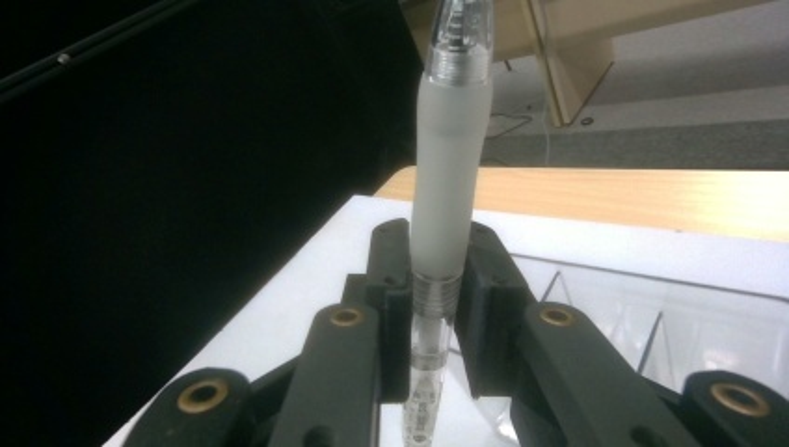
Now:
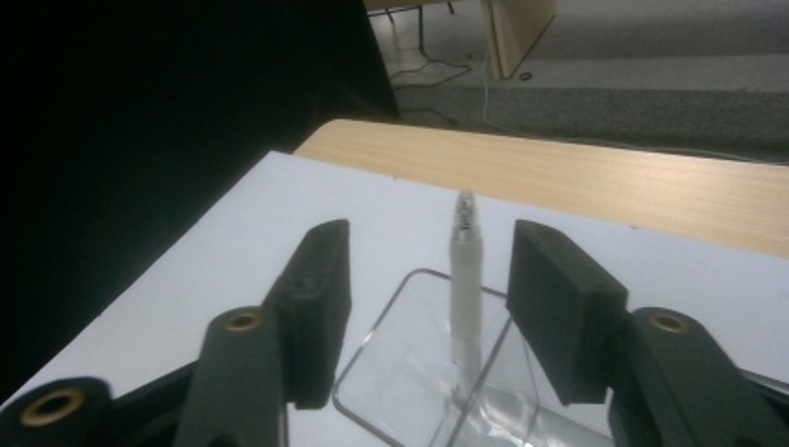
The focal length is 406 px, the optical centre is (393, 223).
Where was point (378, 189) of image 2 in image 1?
hidden
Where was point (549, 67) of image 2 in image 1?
[611, 111]
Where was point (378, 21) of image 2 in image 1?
hidden
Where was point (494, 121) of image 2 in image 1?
[557, 166]
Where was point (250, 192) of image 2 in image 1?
[339, 228]
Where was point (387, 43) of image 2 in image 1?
hidden
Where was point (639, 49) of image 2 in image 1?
[706, 85]
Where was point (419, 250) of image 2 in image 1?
hidden
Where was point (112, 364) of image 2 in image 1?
[236, 364]
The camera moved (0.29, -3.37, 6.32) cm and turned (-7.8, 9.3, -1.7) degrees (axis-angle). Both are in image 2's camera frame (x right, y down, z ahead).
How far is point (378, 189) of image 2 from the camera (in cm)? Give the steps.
Match in image 1: hidden, so can't triangulate
Depth by eye: about 37.8 cm
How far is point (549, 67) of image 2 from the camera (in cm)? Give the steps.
Match in image 1: (611, 111)
Lens distortion: small
With the camera's turn undone = (611, 111) rotated by (7.8, -9.3, 1.7) degrees = (544, 65)
Disparity in x = 544 - 549 = -5 px, too small to triangulate
Depth by eye: about 165.2 cm
